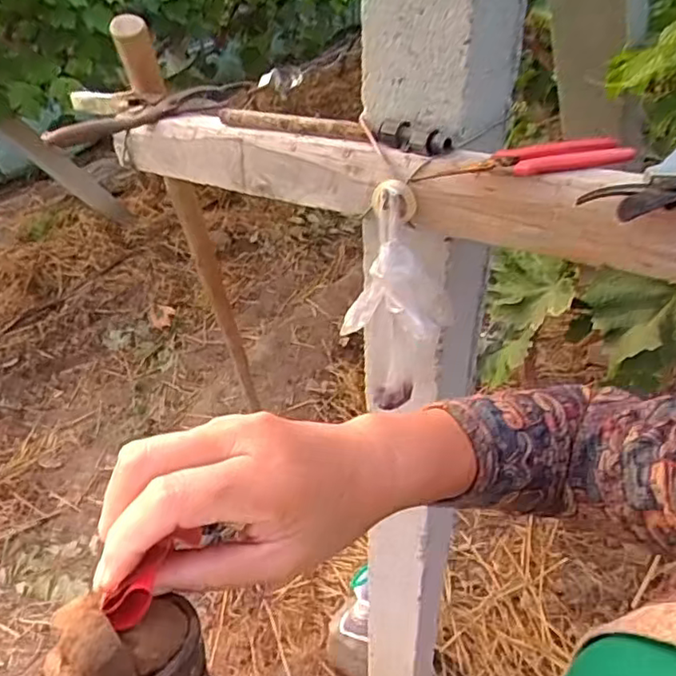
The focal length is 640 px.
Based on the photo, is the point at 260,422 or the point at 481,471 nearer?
the point at 260,422

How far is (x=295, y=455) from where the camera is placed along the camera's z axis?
25.9cm

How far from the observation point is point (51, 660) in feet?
0.747

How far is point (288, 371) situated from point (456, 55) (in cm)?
203.9

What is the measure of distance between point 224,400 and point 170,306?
0.694 metres

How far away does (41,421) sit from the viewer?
2336mm

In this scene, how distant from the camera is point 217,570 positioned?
0.858 ft

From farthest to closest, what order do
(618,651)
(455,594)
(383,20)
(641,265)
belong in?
(455,594)
(383,20)
(641,265)
(618,651)

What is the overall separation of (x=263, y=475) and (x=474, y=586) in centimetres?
154.6

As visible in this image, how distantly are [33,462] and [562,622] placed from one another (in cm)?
169.9

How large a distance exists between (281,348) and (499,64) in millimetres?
2138

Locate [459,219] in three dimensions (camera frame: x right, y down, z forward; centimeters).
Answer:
(10.2, -10.0, 53.7)

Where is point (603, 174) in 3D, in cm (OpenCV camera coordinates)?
(20.0, -12.3, 47.9)

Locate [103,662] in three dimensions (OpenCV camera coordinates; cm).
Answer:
(-7.9, 10.9, 21.5)

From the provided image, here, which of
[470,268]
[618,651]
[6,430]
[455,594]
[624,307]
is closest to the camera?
[618,651]

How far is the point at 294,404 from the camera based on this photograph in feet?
7.538

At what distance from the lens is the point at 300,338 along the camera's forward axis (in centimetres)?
271.1

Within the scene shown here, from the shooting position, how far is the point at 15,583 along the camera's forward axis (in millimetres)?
1754

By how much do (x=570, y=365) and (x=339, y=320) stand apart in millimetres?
974

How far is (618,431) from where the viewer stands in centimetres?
39.4

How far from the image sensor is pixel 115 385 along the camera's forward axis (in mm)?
2492

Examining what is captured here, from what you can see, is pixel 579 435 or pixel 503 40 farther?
pixel 503 40

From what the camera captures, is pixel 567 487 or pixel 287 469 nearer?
pixel 287 469
